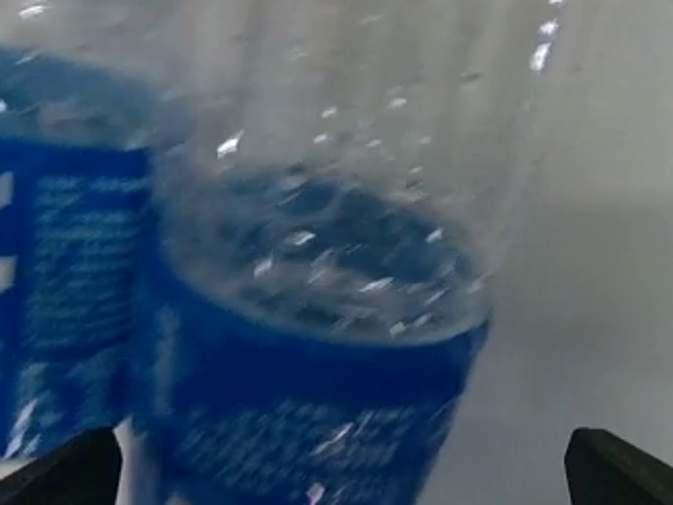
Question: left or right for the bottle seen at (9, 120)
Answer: Left

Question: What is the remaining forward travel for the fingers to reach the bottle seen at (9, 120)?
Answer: 2.8 centimeters

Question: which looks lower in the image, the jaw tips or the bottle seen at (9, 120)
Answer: The jaw tips

